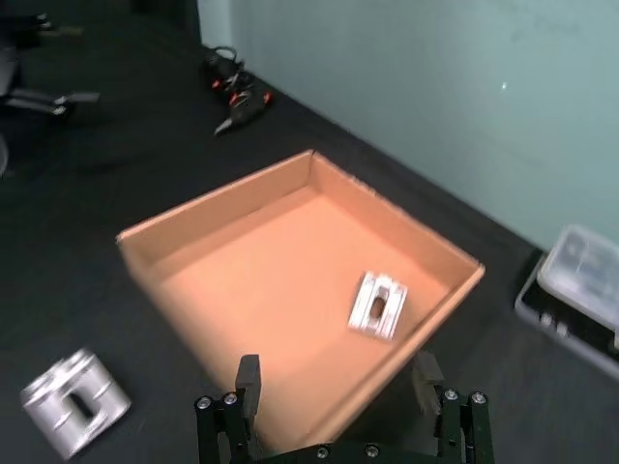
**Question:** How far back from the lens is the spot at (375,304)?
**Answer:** Around 294mm.

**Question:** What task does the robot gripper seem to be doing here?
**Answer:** Putting silvery parts in a box

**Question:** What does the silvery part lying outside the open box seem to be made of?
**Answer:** Shiny metal

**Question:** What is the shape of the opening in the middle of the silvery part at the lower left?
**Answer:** The opening is an elongated oval.

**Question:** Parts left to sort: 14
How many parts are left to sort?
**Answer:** There are 14 parts left to sort.

